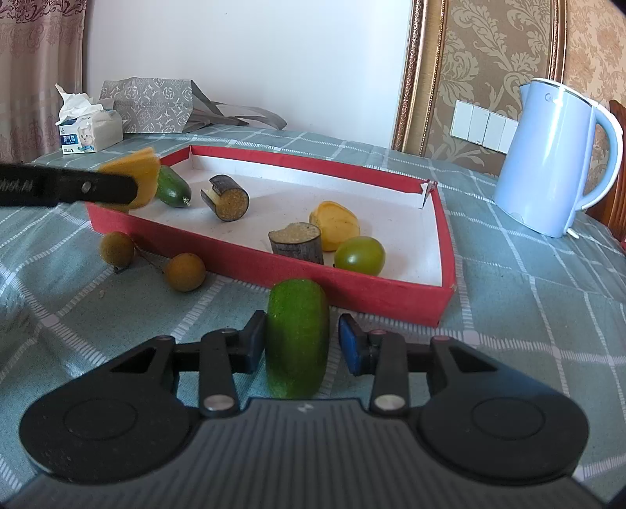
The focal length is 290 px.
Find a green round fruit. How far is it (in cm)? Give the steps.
Pixel: (360, 255)
Opposite edges: (337, 249), (385, 259)
Size in pixels = sqrt((385 - 337)**2 + (259 - 249)**2) = 49 px
True size ~ 3.3 cm
Distance = focal length * true size / size in pixels = 290 * 3.3 / 49 = 19.5 cm
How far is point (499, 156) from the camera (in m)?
0.566
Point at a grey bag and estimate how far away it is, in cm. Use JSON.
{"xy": [153, 104], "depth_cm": 51.6}
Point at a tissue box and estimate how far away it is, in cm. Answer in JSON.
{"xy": [90, 130], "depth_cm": 42.7}
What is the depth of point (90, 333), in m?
0.144
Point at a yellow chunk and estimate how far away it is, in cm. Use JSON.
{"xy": [335, 223], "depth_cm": 23.4}
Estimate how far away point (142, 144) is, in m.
0.491
